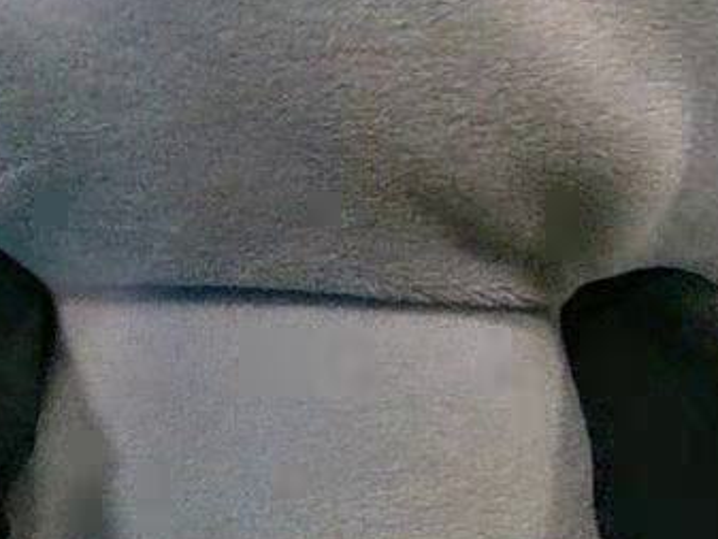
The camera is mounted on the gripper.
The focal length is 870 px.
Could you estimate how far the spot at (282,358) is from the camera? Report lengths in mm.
91
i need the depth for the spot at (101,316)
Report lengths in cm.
9.0
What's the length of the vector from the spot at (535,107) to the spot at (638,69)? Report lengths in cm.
0.9
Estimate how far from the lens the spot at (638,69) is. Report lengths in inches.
2.9
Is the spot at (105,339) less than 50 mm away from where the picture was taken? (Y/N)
N
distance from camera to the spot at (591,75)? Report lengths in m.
0.073
